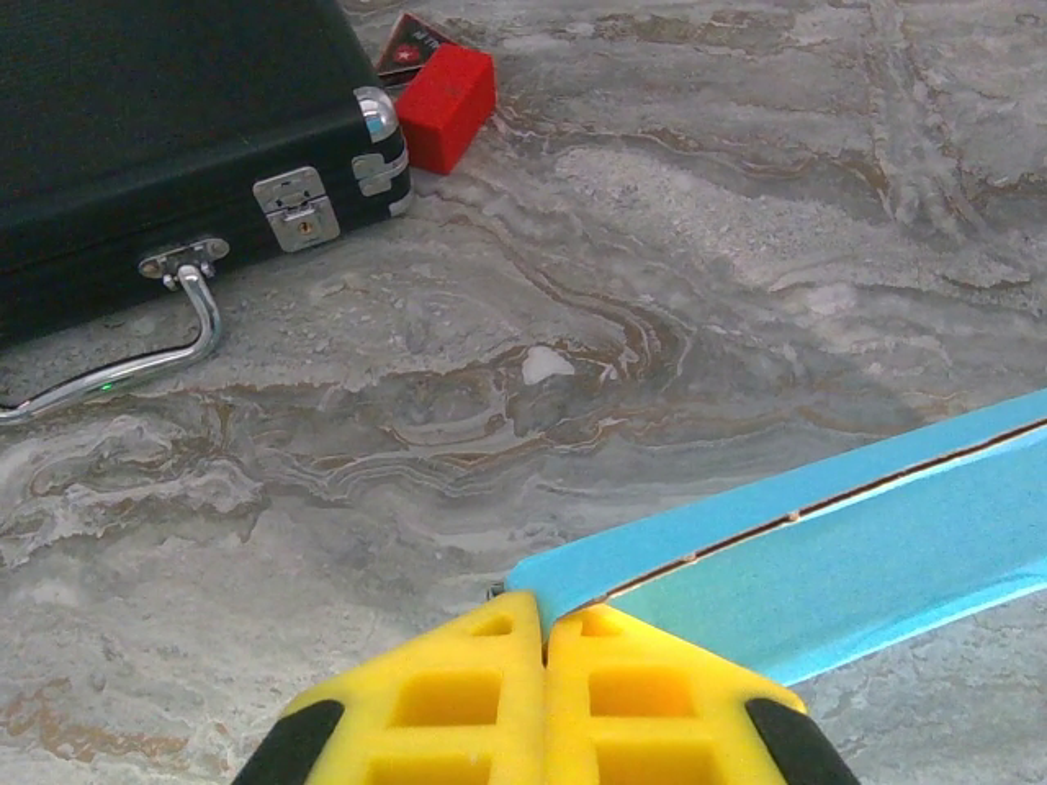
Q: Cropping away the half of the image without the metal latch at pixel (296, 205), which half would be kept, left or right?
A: Left.
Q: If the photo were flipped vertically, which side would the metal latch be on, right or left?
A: Left.
